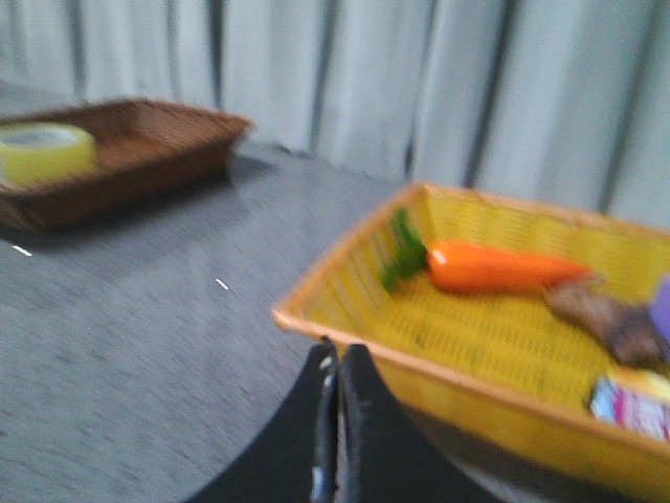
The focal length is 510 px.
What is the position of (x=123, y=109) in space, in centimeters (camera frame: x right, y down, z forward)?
(-31.1, -18.9, 74.4)

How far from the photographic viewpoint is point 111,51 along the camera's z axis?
0.914 m

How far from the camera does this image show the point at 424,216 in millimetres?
503

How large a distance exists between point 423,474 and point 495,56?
24.77 inches

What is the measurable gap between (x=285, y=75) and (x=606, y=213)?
466 mm

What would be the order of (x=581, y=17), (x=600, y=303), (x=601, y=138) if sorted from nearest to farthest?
(x=600, y=303) → (x=581, y=17) → (x=601, y=138)

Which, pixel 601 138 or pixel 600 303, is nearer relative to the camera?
pixel 600 303

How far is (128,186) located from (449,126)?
15.24 inches

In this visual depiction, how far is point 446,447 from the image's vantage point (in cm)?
30.0

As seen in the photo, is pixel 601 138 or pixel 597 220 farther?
pixel 601 138

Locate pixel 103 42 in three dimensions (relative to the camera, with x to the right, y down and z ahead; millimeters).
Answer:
(-418, -351, 917)

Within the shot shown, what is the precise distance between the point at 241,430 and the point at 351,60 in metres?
0.507

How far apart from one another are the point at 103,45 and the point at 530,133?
29.47 inches

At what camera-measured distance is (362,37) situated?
648mm

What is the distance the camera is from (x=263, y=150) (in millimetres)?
782

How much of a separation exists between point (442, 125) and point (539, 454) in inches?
18.06

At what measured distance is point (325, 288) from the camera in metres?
0.347

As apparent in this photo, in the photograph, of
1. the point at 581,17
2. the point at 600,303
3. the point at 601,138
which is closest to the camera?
the point at 600,303

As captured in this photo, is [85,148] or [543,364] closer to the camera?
[543,364]

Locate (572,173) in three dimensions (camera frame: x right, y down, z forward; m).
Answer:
(0.274, -0.079, 0.607)

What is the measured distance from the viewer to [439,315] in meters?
0.410

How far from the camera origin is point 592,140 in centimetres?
58.4

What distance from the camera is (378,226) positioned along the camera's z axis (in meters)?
0.427
